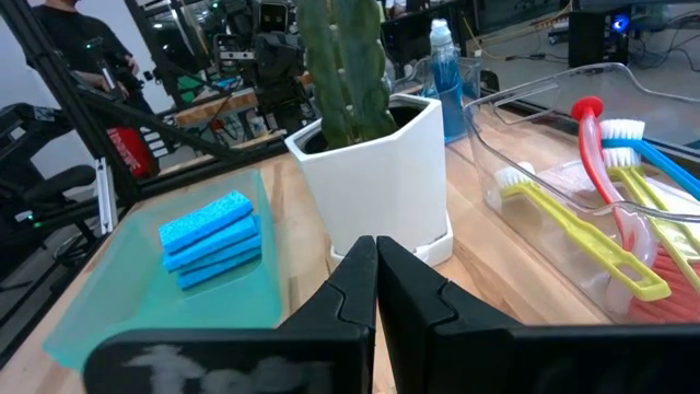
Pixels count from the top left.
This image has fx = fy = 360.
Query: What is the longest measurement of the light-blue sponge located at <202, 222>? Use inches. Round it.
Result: 4
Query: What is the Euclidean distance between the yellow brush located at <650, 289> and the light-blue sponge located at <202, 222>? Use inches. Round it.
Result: 16
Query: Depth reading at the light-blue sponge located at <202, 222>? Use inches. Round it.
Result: 16
